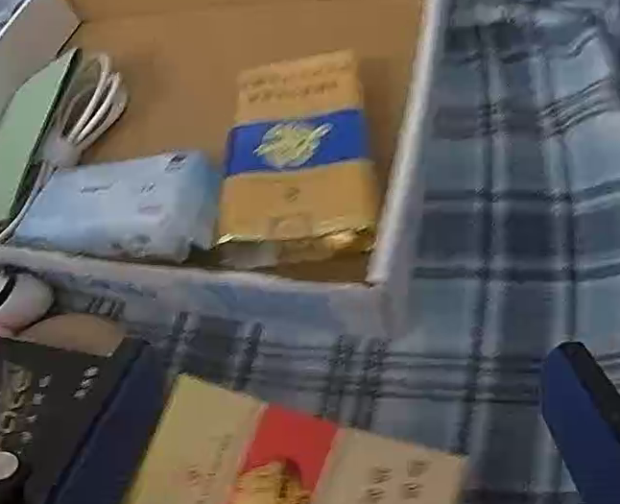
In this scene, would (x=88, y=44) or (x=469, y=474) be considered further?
(x=88, y=44)

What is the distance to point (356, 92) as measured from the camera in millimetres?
221

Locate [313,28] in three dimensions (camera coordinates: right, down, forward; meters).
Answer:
(0.001, -0.110, 0.276)

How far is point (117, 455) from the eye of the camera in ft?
0.291

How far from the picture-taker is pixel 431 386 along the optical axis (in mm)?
177

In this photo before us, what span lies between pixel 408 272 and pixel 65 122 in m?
0.177

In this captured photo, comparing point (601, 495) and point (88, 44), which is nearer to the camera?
point (601, 495)

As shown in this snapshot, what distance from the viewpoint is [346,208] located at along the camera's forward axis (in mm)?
196

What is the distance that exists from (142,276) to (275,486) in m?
0.077

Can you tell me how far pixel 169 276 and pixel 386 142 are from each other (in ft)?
0.338

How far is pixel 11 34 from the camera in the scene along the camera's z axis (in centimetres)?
29.4

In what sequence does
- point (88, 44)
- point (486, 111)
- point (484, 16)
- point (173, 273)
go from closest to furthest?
point (173, 273) < point (486, 111) < point (484, 16) < point (88, 44)

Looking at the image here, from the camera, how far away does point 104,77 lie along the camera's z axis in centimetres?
26.4

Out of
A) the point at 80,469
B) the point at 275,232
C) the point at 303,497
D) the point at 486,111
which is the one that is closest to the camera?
the point at 80,469

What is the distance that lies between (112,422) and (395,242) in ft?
0.320

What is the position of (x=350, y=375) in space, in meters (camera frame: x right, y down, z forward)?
(0.013, 0.040, 0.186)

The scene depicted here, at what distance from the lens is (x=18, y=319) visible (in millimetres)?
206

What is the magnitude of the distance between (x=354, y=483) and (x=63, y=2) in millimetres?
326

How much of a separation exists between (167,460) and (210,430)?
1.6 centimetres

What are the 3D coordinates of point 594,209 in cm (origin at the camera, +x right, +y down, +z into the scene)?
(9.9, -1.3, 18.9)

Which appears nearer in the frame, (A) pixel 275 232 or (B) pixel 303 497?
(B) pixel 303 497

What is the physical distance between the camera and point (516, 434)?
0.532ft

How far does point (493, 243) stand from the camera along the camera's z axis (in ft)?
0.643
